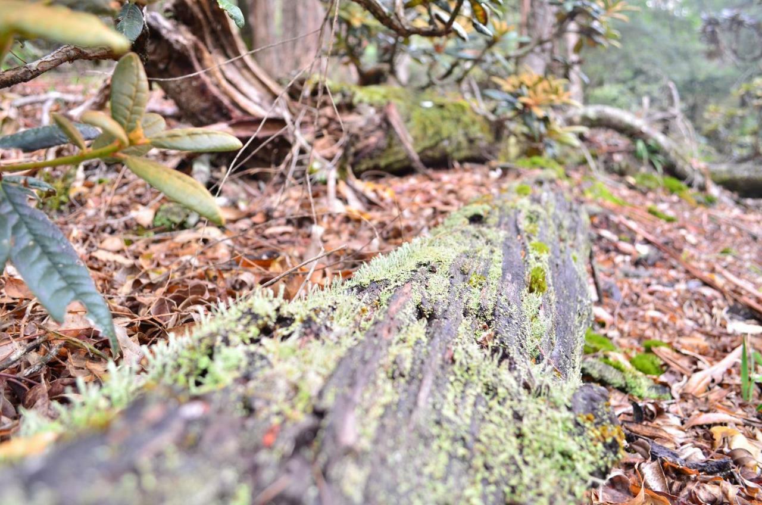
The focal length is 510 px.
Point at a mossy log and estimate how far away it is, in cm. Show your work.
Pixel: (642, 133)
Opposite edges: (575, 108), (703, 177)
Apparent size = √((703 − 575)² + (177 − 108)²) = 145 px
Actual size ≈ 99.2 cm
Distance = focal length × actual size / apparent size = 510 × 99.2 / 145 = 348.9 cm
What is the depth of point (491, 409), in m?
0.912
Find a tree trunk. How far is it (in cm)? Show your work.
Pixel: (421, 125)
Opposite edges: (344, 127), (500, 136)
Apparent size = √((500 − 344)² + (136 − 127)²) = 156 px
Actual size ≈ 77.6 cm
Distance = focal length × actual size / apparent size = 510 × 77.6 / 156 = 253.7 cm
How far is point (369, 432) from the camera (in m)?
0.816
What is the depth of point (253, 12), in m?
3.054
